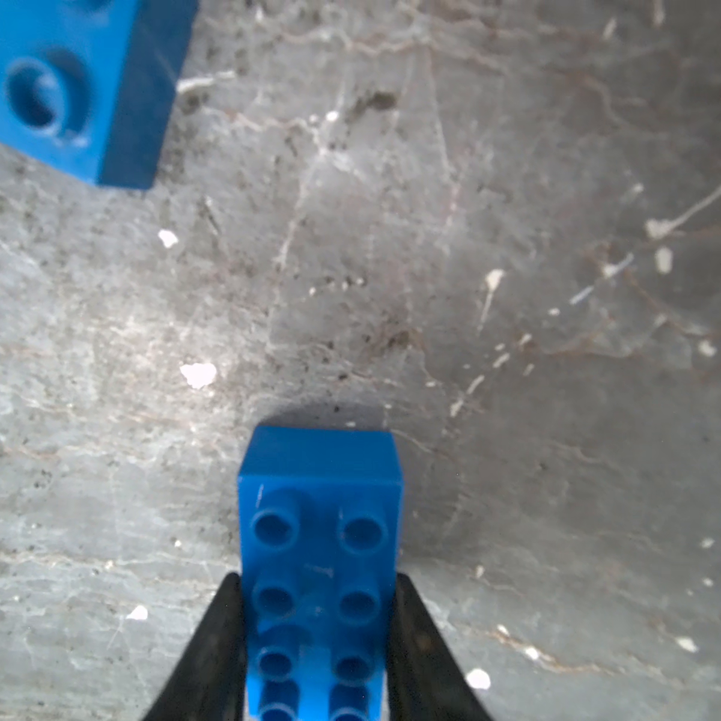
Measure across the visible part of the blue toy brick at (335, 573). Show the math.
Actual size ≈ 3.1 cm
Edge pixels: (242, 573), (395, 573)
Size in the image = 395 - 242 = 153 px
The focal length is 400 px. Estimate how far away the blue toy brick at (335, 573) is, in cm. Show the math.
Depth = focal length * actual size / size in the image = 400 * 3.1 / 153 = 8.1 cm
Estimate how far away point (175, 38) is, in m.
0.066
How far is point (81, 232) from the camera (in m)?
0.081
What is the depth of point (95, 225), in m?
0.081
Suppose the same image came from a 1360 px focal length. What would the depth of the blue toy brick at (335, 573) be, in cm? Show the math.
Depth = focal length * actual size / size in the image = 1360 * 3.1 / 153 = 27.6 cm
